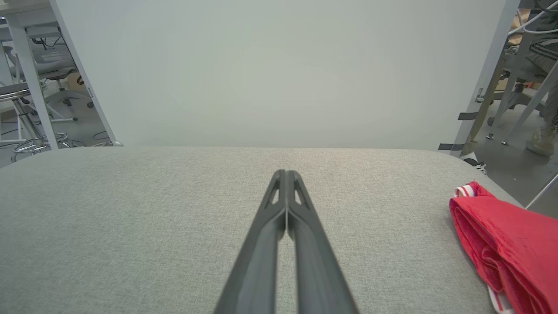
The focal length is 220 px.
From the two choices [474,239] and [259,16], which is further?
[259,16]

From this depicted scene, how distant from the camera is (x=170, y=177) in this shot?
37.7 cm

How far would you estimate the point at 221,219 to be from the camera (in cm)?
28.5

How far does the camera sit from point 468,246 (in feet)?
0.755

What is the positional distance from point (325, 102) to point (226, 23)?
33.5 centimetres

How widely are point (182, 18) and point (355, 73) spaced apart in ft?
1.583

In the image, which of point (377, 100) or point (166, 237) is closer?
point (166, 237)

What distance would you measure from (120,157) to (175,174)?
7.08 inches

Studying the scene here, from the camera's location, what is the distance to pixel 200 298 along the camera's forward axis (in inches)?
7.97

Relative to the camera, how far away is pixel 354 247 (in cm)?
24.3

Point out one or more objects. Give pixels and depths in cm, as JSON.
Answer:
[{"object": "garment", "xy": [505, 244], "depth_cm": 19.9}]

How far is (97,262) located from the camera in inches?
9.30

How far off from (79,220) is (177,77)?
1.614 feet

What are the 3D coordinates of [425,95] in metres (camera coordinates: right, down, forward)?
(0.384, -0.156, 0.551)

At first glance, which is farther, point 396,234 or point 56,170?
point 56,170

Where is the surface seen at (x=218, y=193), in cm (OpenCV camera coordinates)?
(-9.3, 5.9, 32.9)

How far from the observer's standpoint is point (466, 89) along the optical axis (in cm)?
52.6

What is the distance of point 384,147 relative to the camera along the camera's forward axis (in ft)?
2.106
